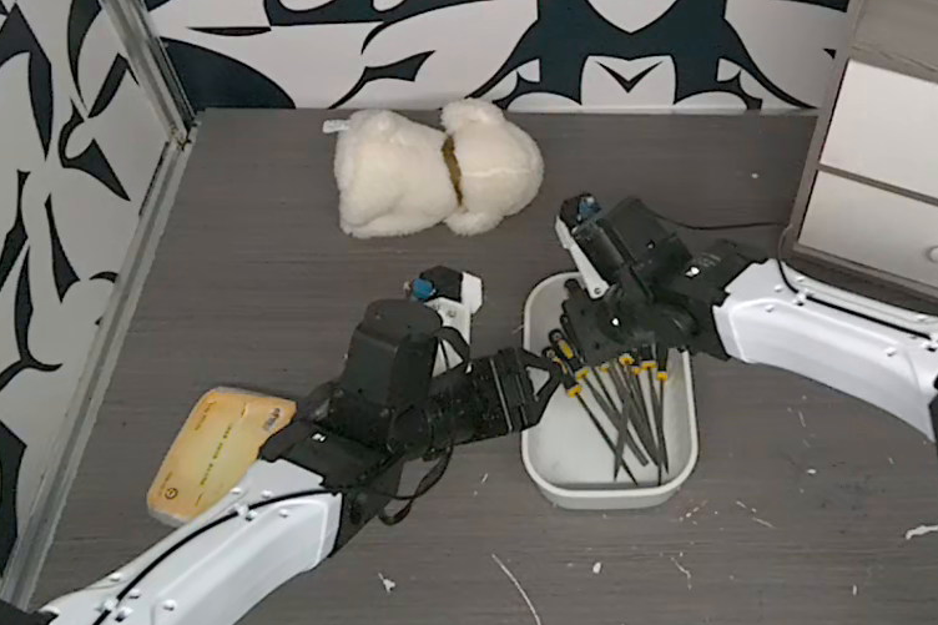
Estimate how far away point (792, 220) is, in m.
1.037
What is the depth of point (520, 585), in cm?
85.6
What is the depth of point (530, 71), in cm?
122.0
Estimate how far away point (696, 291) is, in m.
0.673
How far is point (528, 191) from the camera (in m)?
1.076
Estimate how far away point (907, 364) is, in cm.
55.2
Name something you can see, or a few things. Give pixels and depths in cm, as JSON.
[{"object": "white plush toy animal", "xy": [396, 175], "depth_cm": 101.0}]
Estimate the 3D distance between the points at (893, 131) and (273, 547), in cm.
59.3
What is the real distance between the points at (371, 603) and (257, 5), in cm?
69.3
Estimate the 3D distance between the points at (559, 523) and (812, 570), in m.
0.235
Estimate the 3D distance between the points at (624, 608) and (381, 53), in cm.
71.2
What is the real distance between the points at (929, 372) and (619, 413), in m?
0.466
